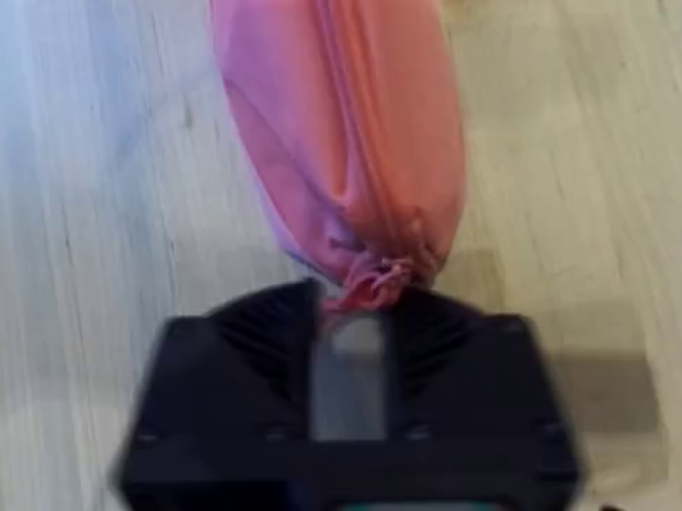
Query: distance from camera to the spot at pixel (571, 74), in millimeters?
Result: Roughly 221 mm from the viewpoint.
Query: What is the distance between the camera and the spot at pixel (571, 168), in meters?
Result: 0.218 m, roughly.
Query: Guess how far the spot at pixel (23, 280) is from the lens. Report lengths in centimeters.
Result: About 23.0 cm.
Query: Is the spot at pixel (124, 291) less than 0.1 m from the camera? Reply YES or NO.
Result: NO
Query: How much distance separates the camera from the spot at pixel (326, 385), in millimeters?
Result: Looks like 222 mm.
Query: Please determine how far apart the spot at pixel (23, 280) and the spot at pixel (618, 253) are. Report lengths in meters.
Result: That's roughly 0.255 m.
